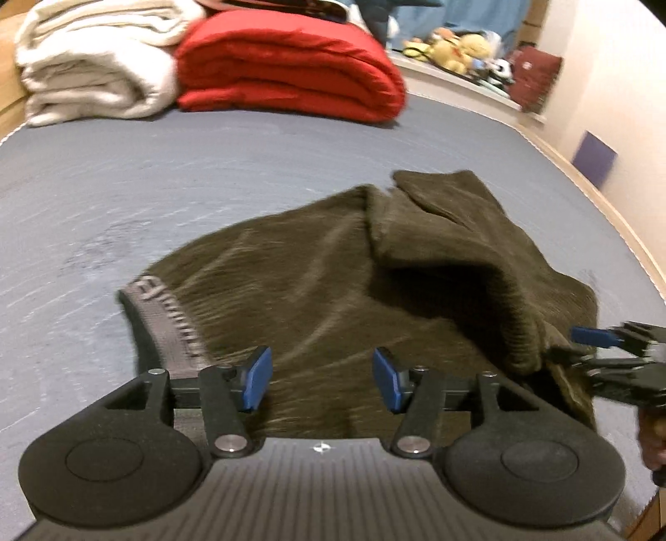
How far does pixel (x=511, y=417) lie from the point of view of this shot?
0.061 m.

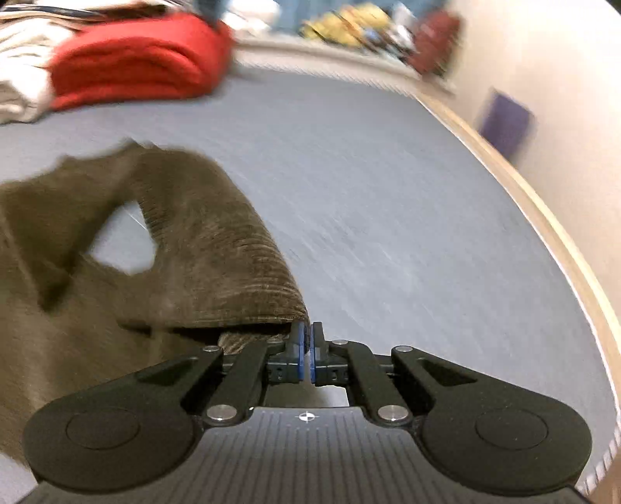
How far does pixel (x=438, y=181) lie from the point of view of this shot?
0.587 m.

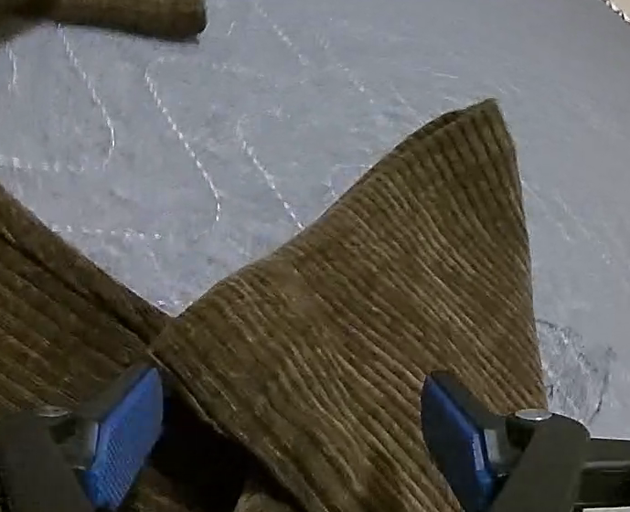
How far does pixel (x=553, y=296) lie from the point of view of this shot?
0.391 m.

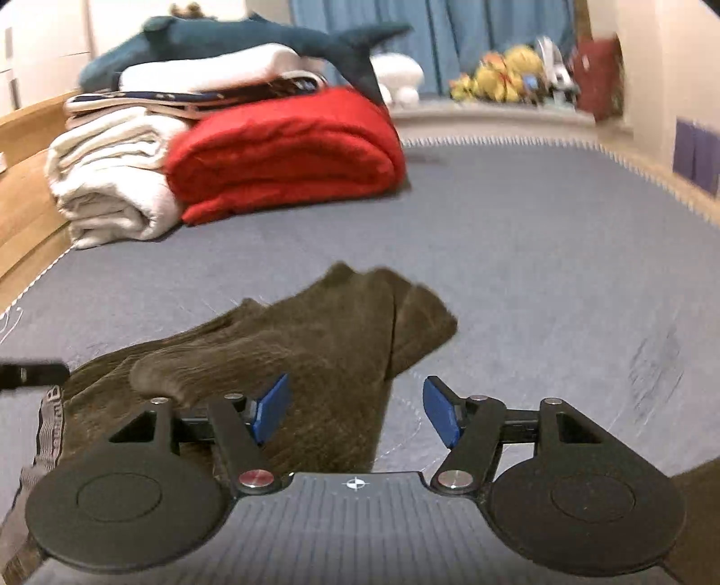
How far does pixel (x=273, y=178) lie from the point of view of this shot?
0.737 m.

